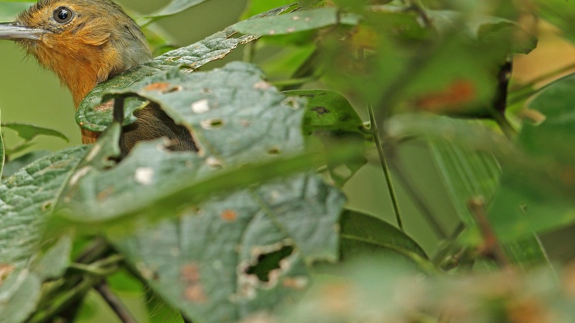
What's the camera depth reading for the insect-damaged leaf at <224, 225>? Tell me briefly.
The insect-damaged leaf at <224, 225> sits about 25.2 centimeters away.
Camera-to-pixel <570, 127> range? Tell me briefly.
I'd say 26.5 centimeters.
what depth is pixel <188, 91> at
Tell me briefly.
Looks like 28.0 centimeters.
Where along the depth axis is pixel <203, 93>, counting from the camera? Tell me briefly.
The camera is 27.8 centimeters from pixel <203, 93>.
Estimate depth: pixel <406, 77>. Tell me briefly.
Around 24.7 centimeters.
